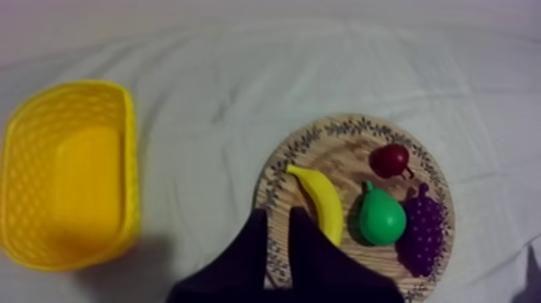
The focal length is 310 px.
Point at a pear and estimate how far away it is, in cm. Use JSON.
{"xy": [380, 220], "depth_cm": 38.8}
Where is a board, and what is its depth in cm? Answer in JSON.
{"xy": [322, 137], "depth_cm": 47.1}
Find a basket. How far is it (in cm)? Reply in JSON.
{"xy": [65, 173], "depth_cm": 39.7}
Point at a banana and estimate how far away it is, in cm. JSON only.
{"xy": [321, 211], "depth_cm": 40.8}
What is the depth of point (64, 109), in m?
0.372
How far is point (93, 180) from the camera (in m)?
0.402
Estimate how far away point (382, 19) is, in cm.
60.6
